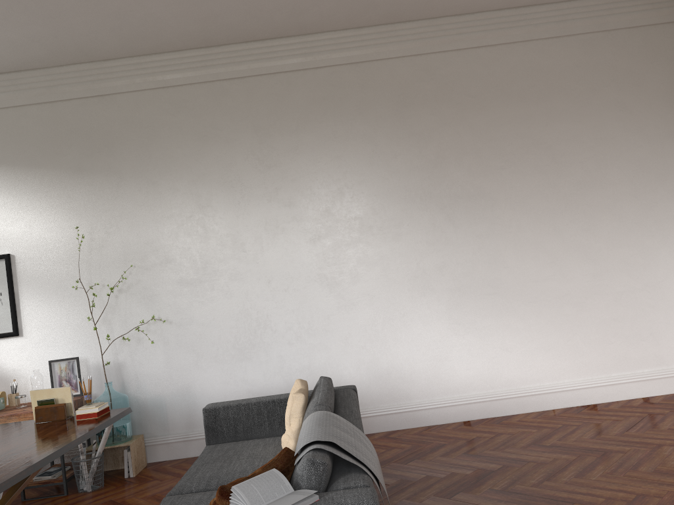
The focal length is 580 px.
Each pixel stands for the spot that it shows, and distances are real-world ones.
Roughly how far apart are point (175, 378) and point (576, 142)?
4.60m

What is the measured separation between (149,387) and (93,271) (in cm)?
127

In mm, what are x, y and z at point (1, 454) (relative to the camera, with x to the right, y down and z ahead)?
(-1943, 1099, 3381)

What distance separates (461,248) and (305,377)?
1994mm

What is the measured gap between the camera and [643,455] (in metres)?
4.13

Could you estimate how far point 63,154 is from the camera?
19.0 feet

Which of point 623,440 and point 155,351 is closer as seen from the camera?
point 623,440

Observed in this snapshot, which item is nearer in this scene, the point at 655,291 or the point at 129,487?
the point at 129,487

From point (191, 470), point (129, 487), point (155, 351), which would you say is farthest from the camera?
point (155, 351)

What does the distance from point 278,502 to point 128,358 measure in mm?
3939

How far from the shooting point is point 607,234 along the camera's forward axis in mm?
5775

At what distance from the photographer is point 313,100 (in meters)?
5.82

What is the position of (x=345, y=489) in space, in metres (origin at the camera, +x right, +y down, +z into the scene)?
(0.04, 0.92, 2.39)

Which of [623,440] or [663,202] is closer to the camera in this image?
[623,440]

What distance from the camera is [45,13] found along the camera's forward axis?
479cm

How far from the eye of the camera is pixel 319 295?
18.9ft

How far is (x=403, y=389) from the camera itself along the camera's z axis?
18.8 feet

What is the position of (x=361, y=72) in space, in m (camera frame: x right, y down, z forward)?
(0.25, -1.93, 5.83)

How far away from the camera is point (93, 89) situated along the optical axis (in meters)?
5.80

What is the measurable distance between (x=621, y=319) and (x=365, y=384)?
8.52 feet

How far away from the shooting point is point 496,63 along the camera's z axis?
19.1 feet

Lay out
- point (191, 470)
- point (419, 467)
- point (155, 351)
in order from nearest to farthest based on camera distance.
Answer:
1. point (191, 470)
2. point (419, 467)
3. point (155, 351)

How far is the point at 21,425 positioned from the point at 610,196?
5570mm
